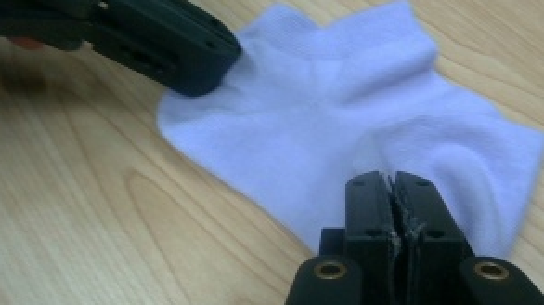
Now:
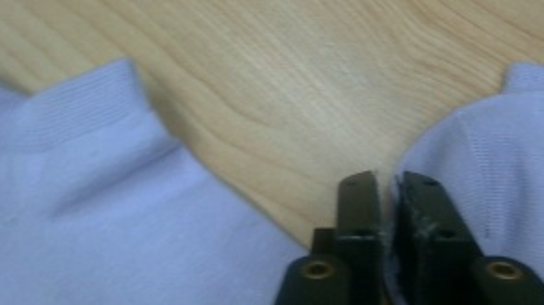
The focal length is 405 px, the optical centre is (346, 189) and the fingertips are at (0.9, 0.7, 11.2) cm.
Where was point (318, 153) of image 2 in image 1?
[524, 73]
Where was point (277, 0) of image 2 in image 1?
out of view
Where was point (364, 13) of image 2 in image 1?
out of view
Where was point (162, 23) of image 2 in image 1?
out of view
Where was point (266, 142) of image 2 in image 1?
[484, 64]
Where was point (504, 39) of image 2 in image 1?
out of view
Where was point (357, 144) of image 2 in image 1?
out of view
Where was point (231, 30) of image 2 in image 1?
out of view
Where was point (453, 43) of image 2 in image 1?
out of view
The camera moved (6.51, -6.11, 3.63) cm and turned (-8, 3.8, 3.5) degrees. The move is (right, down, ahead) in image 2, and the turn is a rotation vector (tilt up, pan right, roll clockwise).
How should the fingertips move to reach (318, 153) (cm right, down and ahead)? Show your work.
Match in image 1: (524, 73)
Lens distortion: small
Corrected for the turn = (524, 73) rotated by (8, -3.8, -3.5) degrees = (492, 3)
Parallax in x = 492 - 318 = 174 px
Pixels from centre = 492 - 346 = 146 px
Depth = (focal length * move right - pixels from centre * move ahead) / parallax = (405 * 6.51 - 146 * 3.63) / 174 = (2636.55 - 529.98) / 174 = 2106.57 / 174 = 12.1 cm
Right of the camera = (x - centre x) * depth / focal length = (318 - 346) * 12.1 / 405 = -0.8 cm
Down from the camera = (y - centre y) * depth / focal length = (153 - 189) * 12.1 / 405 = -1.1 cm
From the fingertips = (right, down, depth) - fingertips = (-0.8, -1.1, 12.1) - (0.9, 0.7, 11.2) = (-1.7, -1.8, 0.9) cm
Would closing now pinch that exact spot? maybe
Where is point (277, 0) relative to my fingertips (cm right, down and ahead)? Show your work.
Match in image 1: out of view, so can't triangulate
Depth: about 13.7 cm
Right of the camera = (x - centre x) * depth / focal length = (277 - 346) * 13.7 / 405 = -2.3 cm
Down from the camera = (y - centre y) * depth / focal length = (0 - 189) * 13.7 / 405 = -6.4 cm
From the fingertips = (right, down, depth) - fingertips = (-2.3, -6.4, 13.7) - (0.9, 0.7, 11.2) = (-3.2, -7.1, 2.5) cm
Would closing now pinch that exact spot? no
